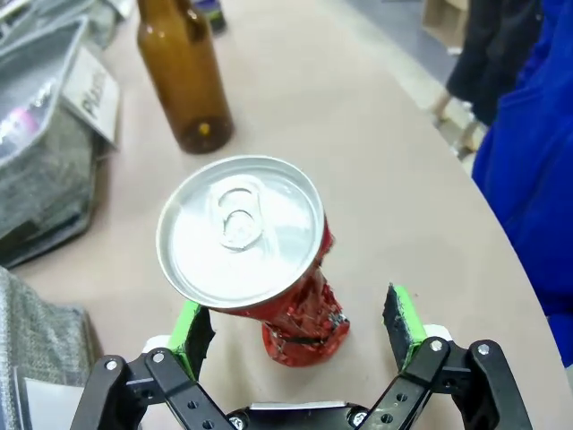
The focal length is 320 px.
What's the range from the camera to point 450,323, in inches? 7.3 in
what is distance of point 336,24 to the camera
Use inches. 15.2 in
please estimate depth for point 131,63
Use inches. 14.8 in
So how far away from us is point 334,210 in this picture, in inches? 9.2 in
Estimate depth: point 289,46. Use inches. 14.0 in
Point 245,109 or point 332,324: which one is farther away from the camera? Point 245,109
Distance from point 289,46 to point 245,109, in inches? 5.1 in
